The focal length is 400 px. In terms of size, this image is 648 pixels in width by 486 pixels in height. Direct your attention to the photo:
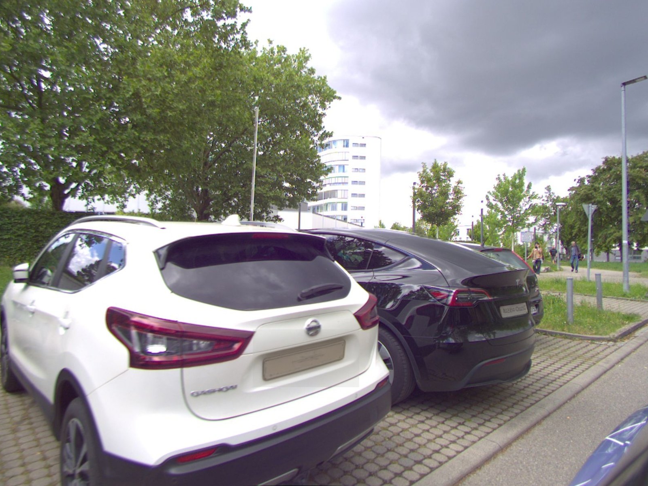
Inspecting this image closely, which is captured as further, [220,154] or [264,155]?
[220,154]

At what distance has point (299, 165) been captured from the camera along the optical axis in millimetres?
23548

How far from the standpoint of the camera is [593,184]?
1462 inches

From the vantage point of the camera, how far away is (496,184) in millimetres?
27535

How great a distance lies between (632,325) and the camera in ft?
24.2

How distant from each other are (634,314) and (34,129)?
1380cm

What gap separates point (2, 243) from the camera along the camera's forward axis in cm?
1022

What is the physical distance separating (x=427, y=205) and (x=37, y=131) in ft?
53.0

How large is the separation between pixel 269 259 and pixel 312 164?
21828 mm

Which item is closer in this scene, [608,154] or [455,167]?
[455,167]

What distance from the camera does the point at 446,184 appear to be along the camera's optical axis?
19719 millimetres

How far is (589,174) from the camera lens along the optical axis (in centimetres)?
4139

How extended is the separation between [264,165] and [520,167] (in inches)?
657

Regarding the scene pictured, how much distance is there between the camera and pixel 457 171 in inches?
790

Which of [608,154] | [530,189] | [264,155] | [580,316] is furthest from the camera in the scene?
[608,154]

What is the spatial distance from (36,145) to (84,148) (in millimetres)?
1155

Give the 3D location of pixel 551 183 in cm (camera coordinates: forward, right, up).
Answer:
(6054, 3282, 835)

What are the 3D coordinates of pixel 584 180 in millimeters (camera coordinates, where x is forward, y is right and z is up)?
(41584, 25576, 5945)

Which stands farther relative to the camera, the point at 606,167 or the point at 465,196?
the point at 606,167

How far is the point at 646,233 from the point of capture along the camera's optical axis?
40.8 metres

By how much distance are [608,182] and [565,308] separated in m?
36.7

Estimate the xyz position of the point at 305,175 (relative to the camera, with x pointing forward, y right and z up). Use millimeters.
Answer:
(22088, -1029, 3606)

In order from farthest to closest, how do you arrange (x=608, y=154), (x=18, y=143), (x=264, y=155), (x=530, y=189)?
(x=608, y=154), (x=530, y=189), (x=264, y=155), (x=18, y=143)
